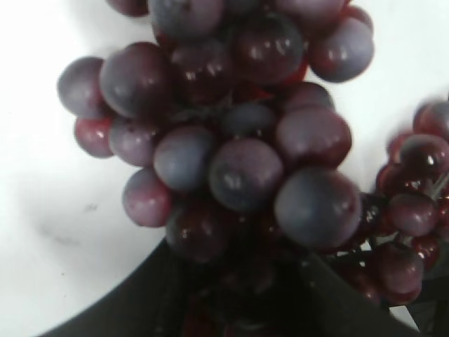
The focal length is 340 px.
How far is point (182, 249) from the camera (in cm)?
8.8
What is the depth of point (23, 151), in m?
0.128
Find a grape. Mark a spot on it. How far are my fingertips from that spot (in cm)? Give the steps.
Where the fingertips would meet: at (232, 251), depth ≈ 12.0 cm
Grape: at (238, 169), depth ≈ 8.0 cm
Forward = object depth - fingertip depth = 8.0 - 12.0 = -4.0 cm
Right of the fingertips ≈ 0.1 cm
Down from the fingertips ≈ -3.0 cm
Straight-line distance = sqrt(forward^2 + right^2 + down^2) = sqrt((-4.0)^2 + 0.1^2 + (-3.0)^2) = 5.0 cm
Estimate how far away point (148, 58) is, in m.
0.088
